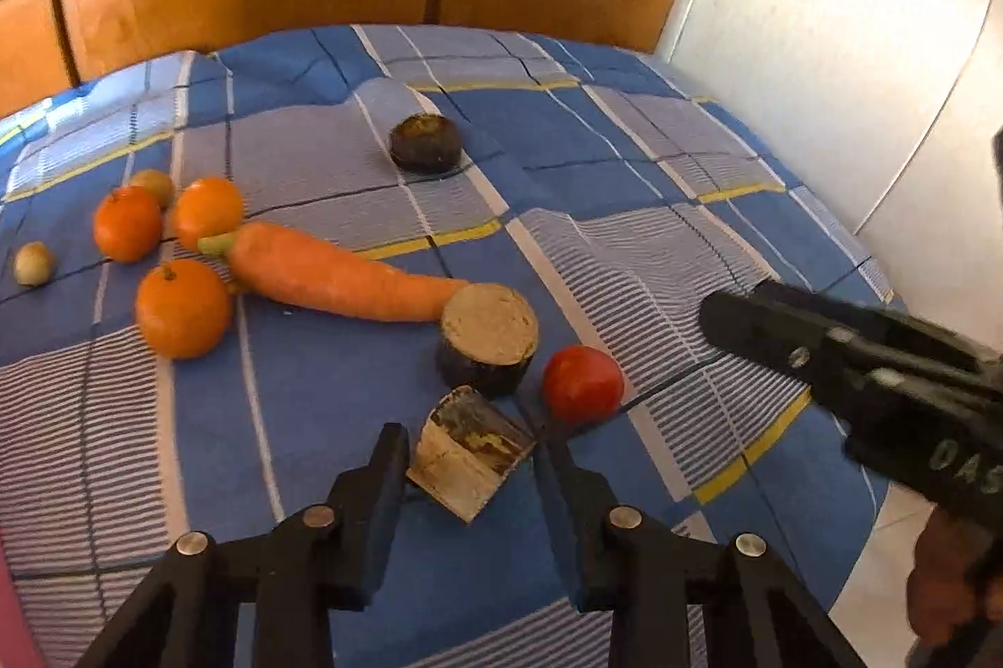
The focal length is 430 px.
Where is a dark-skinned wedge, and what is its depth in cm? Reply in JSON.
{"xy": [470, 459], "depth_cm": 11.2}
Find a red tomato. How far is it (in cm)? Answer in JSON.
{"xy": [582, 382], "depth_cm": 14.2}
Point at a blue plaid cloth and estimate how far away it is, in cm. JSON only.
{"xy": [346, 394], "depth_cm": 15.0}
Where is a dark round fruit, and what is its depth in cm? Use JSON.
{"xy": [425, 143], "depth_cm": 22.1}
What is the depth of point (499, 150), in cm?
24.1
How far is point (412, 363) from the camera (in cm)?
16.2
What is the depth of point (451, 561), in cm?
12.0
